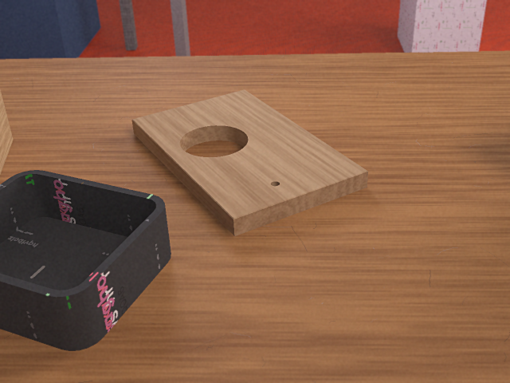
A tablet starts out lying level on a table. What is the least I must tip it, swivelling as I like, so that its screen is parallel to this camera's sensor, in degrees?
roughly 58 degrees
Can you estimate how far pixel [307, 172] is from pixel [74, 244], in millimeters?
roughly 153 millimetres
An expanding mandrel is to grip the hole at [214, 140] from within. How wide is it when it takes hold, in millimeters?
roughly 49 millimetres
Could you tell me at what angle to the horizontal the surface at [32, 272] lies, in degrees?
roughly 0 degrees
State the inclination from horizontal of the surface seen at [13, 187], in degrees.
roughly 90 degrees
